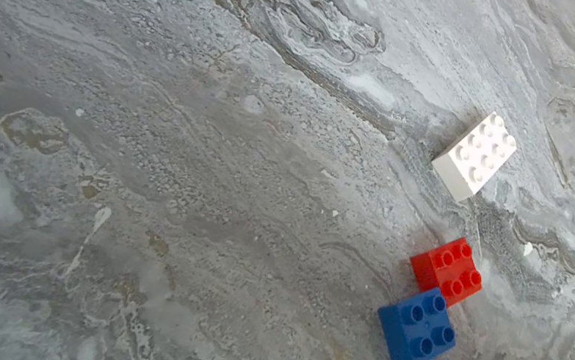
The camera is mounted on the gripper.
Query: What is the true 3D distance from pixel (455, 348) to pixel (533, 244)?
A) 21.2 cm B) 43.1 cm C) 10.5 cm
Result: C
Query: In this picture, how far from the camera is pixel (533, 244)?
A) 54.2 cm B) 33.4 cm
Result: B
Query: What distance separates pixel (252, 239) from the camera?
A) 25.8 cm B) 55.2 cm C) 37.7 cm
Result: A
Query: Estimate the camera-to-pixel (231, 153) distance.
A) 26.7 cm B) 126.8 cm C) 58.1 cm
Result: A
